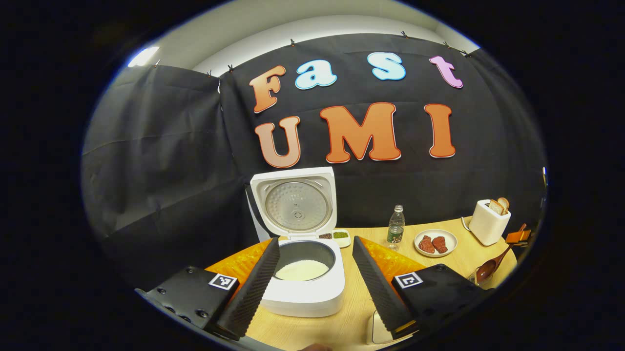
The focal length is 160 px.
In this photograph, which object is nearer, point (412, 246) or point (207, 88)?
point (412, 246)

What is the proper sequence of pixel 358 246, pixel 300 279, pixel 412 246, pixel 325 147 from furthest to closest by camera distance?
pixel 325 147 > pixel 412 246 > pixel 300 279 > pixel 358 246

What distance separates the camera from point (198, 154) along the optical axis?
0.750 meters

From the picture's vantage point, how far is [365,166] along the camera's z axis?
71.7 cm

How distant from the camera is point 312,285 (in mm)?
269

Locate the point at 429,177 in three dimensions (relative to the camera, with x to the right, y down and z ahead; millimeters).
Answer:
(573, 0, 604)

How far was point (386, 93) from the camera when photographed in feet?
1.863

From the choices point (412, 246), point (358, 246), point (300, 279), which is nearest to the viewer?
point (358, 246)

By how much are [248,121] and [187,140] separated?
45.6 centimetres

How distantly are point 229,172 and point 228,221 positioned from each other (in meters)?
0.388

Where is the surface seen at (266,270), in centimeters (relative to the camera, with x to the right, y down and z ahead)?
(-3.5, 8.3, 9.8)

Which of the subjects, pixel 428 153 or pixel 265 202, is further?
pixel 428 153

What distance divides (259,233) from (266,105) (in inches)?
45.46

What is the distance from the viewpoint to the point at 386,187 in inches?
27.60

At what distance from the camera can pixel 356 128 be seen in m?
0.677

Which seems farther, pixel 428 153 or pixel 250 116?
pixel 250 116

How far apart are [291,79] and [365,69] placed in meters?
0.433

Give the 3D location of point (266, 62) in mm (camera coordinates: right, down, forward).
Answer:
(-318, -918, 775)

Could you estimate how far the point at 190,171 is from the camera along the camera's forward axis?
0.683m

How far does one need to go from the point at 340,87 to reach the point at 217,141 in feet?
2.829

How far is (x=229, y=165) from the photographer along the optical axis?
1.000 metres

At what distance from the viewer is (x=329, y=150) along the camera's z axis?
0.769 m

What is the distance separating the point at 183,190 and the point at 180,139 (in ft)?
1.070
